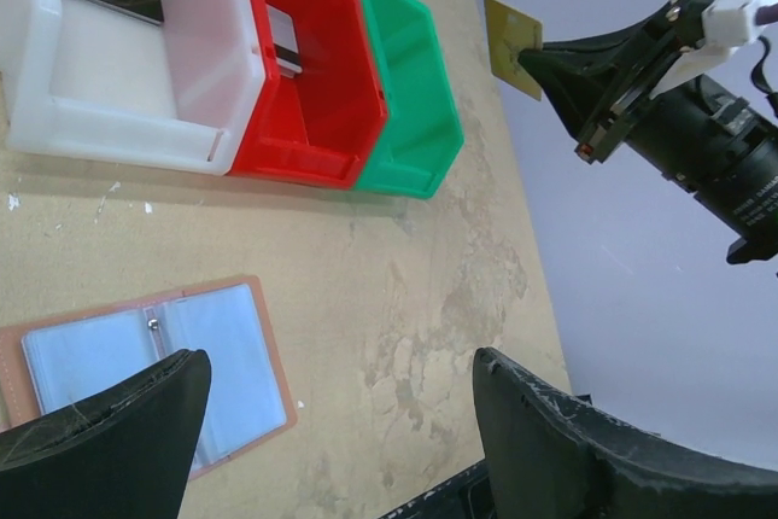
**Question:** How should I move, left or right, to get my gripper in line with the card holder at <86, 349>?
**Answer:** left

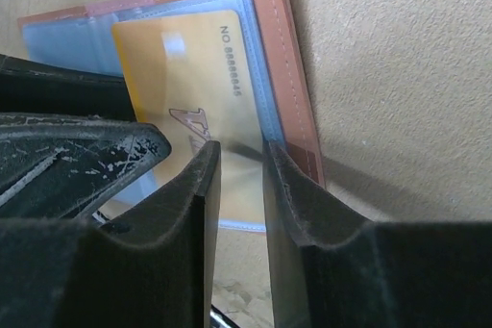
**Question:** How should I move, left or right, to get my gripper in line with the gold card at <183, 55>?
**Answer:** left

